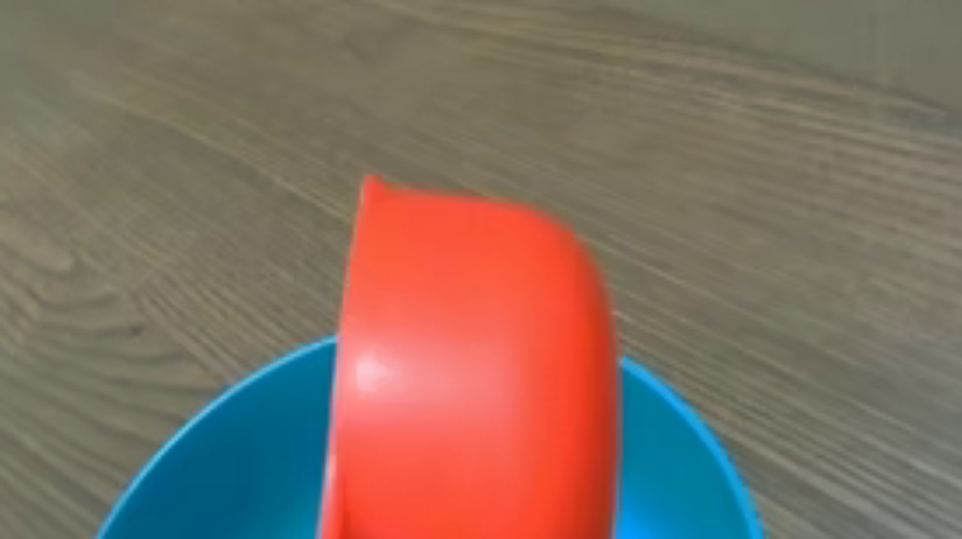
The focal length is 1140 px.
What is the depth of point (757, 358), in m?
0.383
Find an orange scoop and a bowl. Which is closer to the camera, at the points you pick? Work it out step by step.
Orange scoop: at (477, 383), depth ≈ 11.1 cm
Bowl: at (215, 523), depth ≈ 31.6 cm
Compare the depths: 11.1 < 31.6
Closer to the camera: orange scoop
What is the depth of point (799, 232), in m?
0.411
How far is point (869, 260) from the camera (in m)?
0.393
